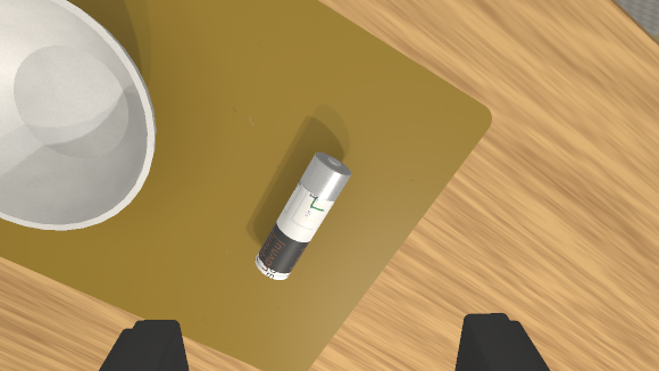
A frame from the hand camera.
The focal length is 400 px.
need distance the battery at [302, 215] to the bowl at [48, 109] 0.137m
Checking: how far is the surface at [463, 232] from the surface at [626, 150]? 0.092m
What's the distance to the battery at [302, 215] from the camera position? 0.198m
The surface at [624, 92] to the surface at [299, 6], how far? 0.164m
